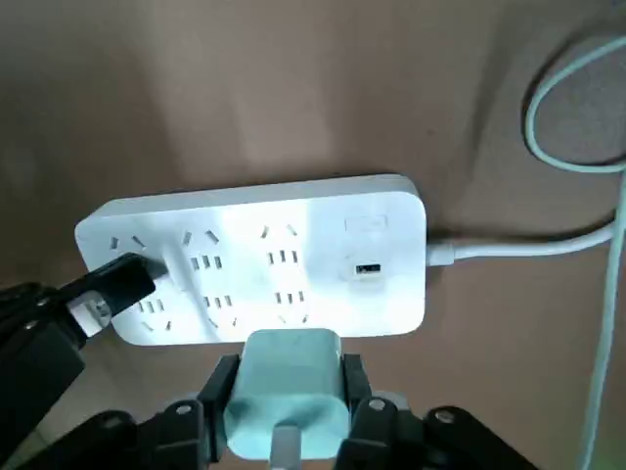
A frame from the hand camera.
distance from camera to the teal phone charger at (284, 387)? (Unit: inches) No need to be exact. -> about 5 in
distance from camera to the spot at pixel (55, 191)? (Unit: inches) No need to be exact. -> about 8 in
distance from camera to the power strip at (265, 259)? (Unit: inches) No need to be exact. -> about 8 in
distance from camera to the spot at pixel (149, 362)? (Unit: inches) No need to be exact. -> about 11 in
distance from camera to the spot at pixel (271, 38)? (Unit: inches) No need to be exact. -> about 7 in
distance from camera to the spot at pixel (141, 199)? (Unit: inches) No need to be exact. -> about 8 in
